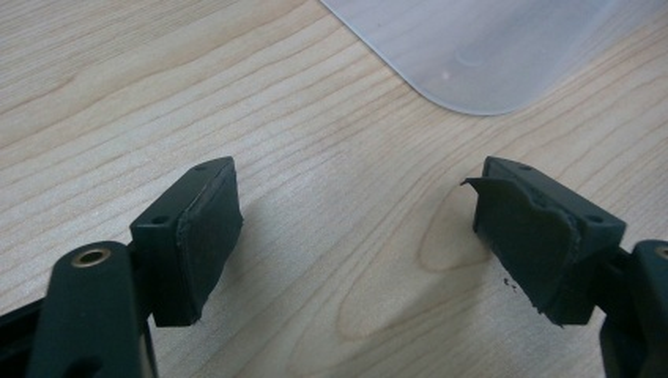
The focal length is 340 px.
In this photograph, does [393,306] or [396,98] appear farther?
[396,98]

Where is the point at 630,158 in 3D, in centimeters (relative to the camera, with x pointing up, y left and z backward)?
(1.1, -10.6, -12.1)

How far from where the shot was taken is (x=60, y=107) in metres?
0.12

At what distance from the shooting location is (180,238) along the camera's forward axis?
0.07m

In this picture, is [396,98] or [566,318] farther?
[396,98]

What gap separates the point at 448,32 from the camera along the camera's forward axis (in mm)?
141

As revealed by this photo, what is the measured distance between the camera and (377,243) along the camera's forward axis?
0.351 ft

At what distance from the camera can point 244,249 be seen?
0.347 feet

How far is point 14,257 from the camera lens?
10.4 cm

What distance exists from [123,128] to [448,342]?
0.422ft

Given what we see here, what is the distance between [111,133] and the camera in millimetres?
121

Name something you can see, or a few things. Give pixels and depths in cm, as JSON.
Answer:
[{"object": "box", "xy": [473, 48], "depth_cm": 13.8}]

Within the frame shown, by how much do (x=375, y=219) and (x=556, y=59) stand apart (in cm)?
10.2

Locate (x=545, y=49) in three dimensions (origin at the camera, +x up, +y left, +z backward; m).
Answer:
(0.057, -0.086, -0.138)

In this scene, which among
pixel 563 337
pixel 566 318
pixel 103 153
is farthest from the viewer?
pixel 103 153

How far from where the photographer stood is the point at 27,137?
0.393ft

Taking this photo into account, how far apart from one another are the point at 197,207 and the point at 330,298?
0.159ft
